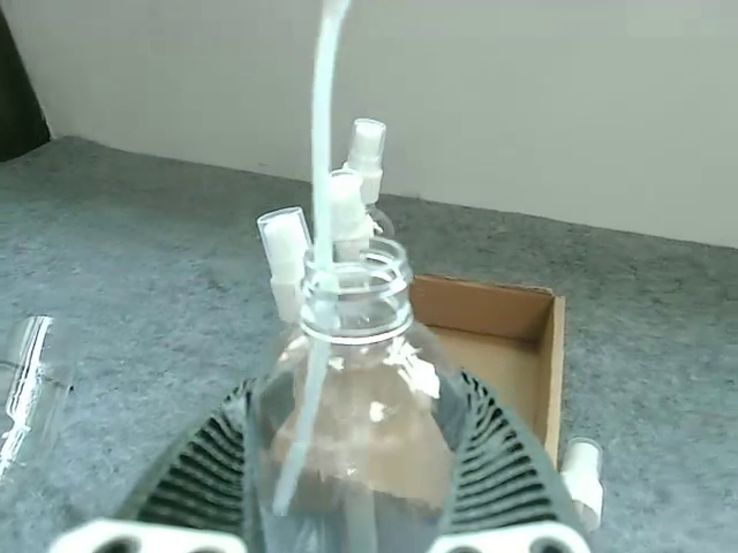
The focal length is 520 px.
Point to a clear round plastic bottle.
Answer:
(352, 451)

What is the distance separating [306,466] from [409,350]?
0.03m

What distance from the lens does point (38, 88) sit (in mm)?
653

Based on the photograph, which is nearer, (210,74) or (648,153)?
(648,153)

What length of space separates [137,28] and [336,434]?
0.58 meters

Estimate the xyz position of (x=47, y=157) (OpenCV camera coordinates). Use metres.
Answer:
(-0.411, -0.148, 0.640)

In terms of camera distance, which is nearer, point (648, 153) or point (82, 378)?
point (82, 378)

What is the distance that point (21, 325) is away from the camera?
15.05 inches

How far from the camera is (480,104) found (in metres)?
0.44

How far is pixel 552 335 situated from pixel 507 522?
0.738 feet

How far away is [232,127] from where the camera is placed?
1.851 ft

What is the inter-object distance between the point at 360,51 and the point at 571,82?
0.594ft

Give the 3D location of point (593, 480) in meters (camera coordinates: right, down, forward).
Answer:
(0.099, 0.095, 0.244)

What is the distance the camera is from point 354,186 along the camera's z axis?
223 mm

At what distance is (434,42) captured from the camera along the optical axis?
16.91 inches

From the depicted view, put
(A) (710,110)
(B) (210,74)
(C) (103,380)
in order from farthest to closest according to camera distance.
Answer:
(B) (210,74)
(A) (710,110)
(C) (103,380)

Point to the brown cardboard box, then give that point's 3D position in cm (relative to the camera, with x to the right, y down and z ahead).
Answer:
[507,317], at (8.2, 2.6, 33.8)

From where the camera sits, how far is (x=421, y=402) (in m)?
0.10

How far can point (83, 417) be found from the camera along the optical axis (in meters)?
0.31
